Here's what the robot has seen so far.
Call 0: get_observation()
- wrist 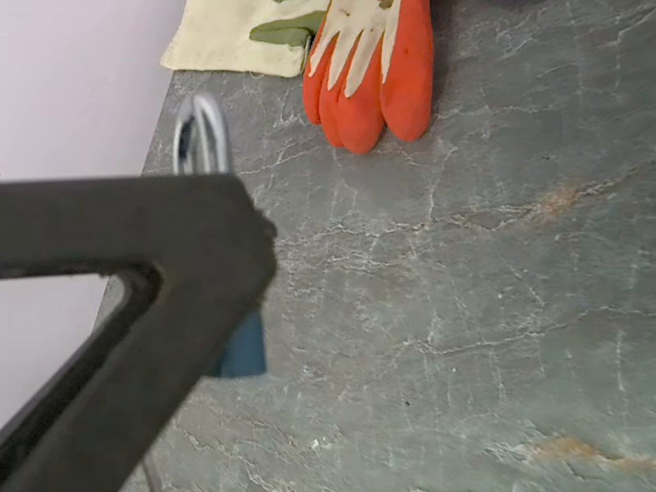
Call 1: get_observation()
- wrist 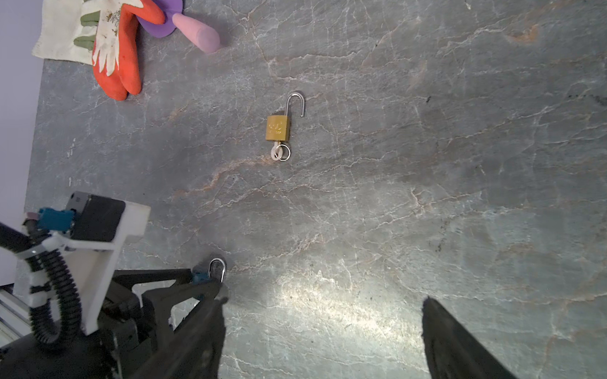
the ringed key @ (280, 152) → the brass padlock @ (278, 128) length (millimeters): 23
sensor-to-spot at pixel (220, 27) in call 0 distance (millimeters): 525
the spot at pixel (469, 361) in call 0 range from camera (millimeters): 297
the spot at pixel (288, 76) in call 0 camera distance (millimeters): 442
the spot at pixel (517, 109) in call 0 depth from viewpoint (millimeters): 317
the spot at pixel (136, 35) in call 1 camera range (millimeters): 381
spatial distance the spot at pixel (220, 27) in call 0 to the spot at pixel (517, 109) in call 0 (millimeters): 313
